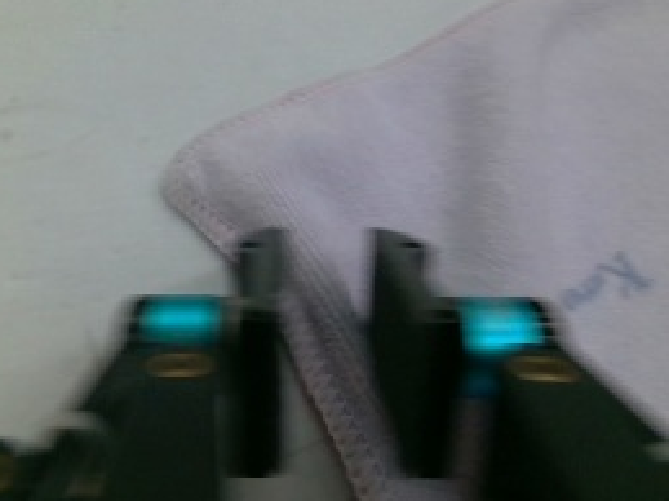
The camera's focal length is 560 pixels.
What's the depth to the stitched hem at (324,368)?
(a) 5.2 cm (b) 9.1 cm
b
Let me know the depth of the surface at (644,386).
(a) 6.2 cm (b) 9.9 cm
b
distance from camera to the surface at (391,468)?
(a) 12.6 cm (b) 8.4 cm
b
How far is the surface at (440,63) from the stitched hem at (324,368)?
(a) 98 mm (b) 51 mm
a
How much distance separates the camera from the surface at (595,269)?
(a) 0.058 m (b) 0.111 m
b
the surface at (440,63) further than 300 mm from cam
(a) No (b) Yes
a
